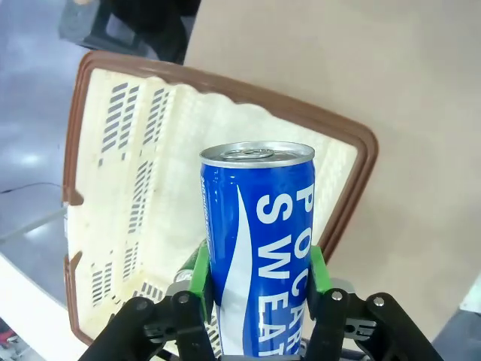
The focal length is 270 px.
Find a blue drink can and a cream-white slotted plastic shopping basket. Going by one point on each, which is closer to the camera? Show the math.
Blue drink can: pixel (258, 183), depth ≈ 10.0 cm
Cream-white slotted plastic shopping basket: pixel (144, 116), depth ≈ 32.5 cm
Comparison: 10.0 < 32.5
Closer to the camera: blue drink can
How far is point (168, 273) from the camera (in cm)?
47.8
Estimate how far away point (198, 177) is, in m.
0.418
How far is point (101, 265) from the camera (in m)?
0.340
